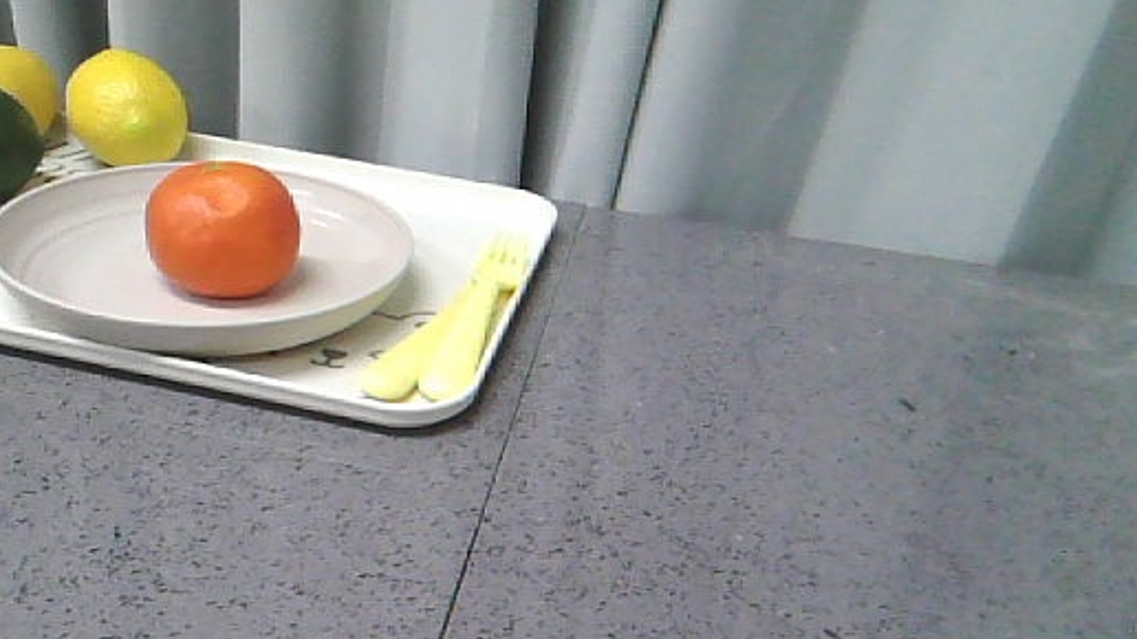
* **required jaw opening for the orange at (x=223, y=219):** 68 mm
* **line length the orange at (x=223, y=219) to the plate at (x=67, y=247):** 113 mm
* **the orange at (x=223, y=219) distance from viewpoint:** 480 mm
